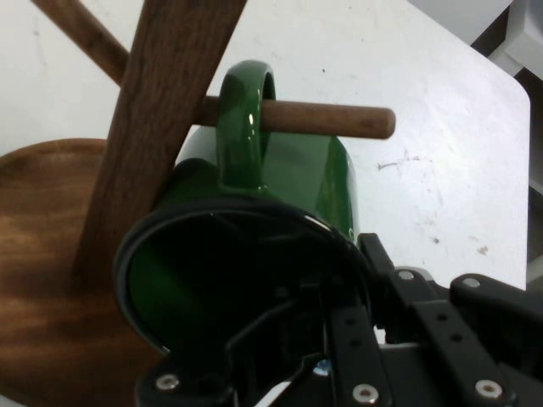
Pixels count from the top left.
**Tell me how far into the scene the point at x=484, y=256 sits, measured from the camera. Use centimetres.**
Estimated at 40.2 centimetres.

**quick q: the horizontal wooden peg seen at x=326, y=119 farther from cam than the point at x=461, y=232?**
no

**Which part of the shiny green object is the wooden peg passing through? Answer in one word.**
Handle

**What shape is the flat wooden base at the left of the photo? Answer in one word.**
Round

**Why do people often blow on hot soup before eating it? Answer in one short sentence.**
Blowing on it helps cool it down so it doesn't burn the mouth.

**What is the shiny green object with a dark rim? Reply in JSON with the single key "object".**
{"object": "mug"}

